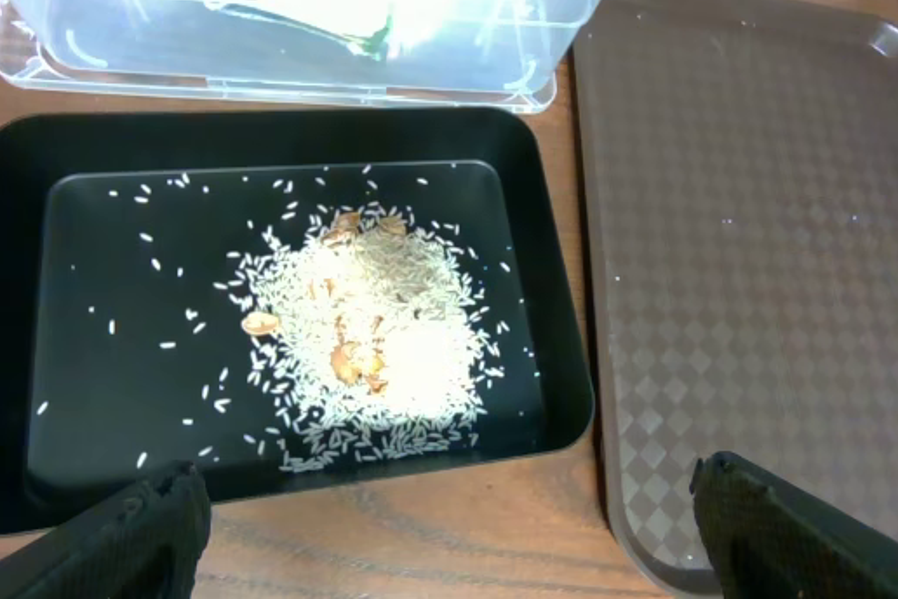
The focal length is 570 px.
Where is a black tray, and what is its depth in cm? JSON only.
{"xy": [61, 274], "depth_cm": 28.0}
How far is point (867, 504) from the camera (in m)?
0.32
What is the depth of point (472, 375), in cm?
30.1
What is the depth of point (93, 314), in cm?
27.7
